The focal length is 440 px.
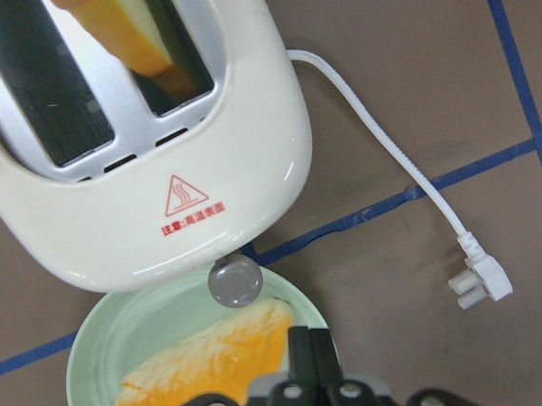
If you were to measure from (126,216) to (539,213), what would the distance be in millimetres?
316

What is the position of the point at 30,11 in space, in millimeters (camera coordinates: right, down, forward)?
(-105, -84, 190)

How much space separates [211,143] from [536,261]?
303 millimetres

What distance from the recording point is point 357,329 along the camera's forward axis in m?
0.347

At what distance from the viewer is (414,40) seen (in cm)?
31.2

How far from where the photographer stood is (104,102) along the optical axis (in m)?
0.163

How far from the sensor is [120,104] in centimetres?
16.4

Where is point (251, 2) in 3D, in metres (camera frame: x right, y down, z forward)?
(-0.007, -0.073, 0.158)

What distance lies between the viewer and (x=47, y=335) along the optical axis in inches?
13.25

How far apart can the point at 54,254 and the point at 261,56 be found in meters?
0.109

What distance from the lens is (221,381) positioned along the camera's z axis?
0.298 m

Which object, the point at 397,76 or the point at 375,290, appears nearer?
the point at 397,76

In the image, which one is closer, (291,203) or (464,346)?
(291,203)

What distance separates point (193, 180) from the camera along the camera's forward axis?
166 mm

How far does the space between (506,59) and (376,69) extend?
98mm

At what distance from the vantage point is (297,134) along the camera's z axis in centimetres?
17.0

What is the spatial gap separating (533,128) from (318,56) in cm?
17.5

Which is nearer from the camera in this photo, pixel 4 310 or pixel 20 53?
pixel 20 53

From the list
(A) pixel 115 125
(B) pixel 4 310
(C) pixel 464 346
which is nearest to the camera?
(A) pixel 115 125

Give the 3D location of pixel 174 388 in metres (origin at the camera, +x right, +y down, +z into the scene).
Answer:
(-0.065, 0.126, 0.301)

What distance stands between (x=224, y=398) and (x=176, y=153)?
3.57 inches

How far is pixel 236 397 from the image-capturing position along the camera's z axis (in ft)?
0.986

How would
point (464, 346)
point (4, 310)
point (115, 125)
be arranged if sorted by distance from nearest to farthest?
point (115, 125) → point (4, 310) → point (464, 346)
